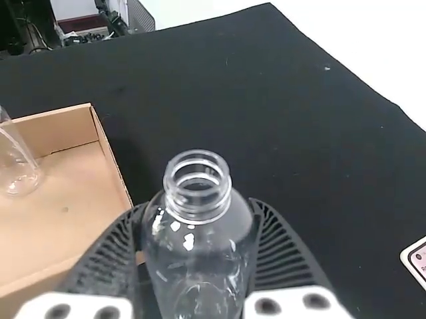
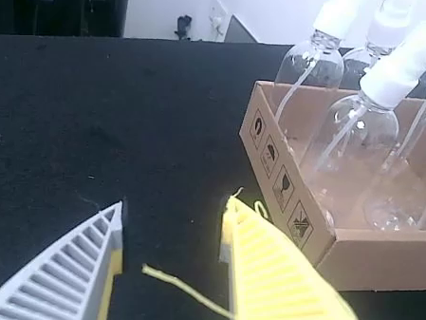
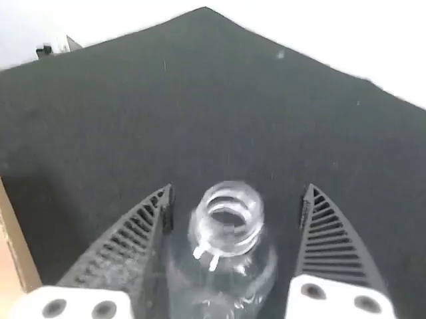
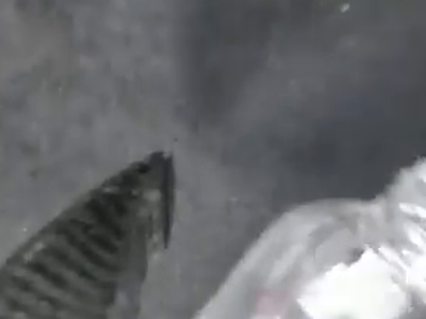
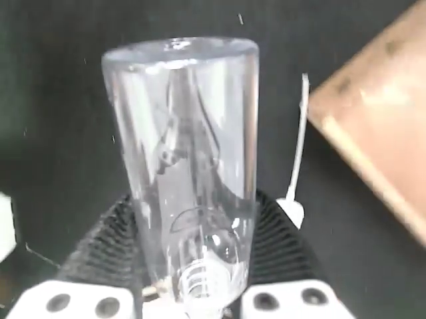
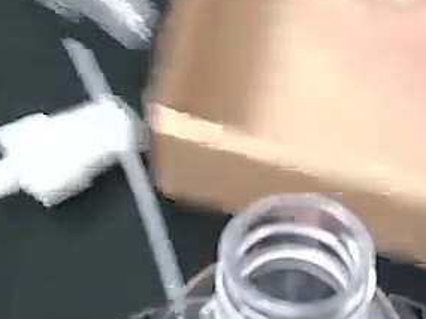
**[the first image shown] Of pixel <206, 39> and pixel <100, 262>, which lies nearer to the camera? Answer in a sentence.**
Checking pixel <206, 39> against pixel <100, 262>, the one with less depth is pixel <100, 262>.

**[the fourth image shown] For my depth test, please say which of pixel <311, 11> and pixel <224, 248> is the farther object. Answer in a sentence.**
Of pixel <311, 11> and pixel <224, 248>, the more distant from the viewpoint is pixel <224, 248>.

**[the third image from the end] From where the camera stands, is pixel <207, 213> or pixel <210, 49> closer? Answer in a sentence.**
Pixel <207, 213> and pixel <210, 49> differ in depth, and the closer of them is pixel <210, 49>.

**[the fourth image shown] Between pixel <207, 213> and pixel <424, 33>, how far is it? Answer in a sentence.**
In the real scene, pixel <424, 33> and pixel <207, 213> are separated by 5.9 centimeters, point to point.

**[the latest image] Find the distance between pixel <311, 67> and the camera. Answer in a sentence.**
In camera coordinates, pixel <311, 67> has a depth of 25.2 centimeters.

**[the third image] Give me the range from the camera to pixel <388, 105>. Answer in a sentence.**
The camera sees pixel <388, 105> at a depth of 30.0 centimeters.

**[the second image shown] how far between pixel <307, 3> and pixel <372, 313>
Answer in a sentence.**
Between pixel <307, 3> and pixel <372, 313>, the distance is 91.1 centimeters.

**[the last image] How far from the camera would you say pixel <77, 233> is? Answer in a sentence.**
By my estimate, pixel <77, 233> is 22.9 centimeters from the camera.

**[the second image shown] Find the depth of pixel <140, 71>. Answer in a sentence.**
Relative to the camera, pixel <140, 71> sits at a depth of 43.3 centimeters.

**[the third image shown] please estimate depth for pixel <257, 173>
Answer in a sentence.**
The z-distance from the camera to pixel <257, 173> is 24.2 centimeters.

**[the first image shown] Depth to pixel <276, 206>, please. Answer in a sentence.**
Seen from the camera, pixel <276, 206> lies at a depth of 28.6 centimeters.

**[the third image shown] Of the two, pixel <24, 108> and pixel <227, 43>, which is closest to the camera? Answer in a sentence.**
Of pixel <227, 43> and pixel <24, 108>, the one nearer the lens is pixel <24, 108>.

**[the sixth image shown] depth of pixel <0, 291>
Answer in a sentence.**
Measured from the camera, pixel <0, 291> is 22.2 centimeters away.

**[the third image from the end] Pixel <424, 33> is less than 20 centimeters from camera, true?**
Yes

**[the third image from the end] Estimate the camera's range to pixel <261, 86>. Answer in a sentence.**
The camera sees pixel <261, 86> at a depth of 11.8 centimeters.

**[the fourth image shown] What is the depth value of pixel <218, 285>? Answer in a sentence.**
The image puts pixel <218, 285> at a depth of 15.8 centimeters.

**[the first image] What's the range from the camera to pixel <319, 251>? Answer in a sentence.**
Pixel <319, 251> sits 26.7 centimeters from the camera.

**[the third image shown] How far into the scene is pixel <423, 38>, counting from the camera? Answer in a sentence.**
The camera sees pixel <423, 38> at a depth of 27.8 centimeters.

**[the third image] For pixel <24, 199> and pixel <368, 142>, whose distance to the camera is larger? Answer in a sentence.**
Between pixel <368, 142> and pixel <24, 199>, the one that lies farther from the camera is pixel <368, 142>.

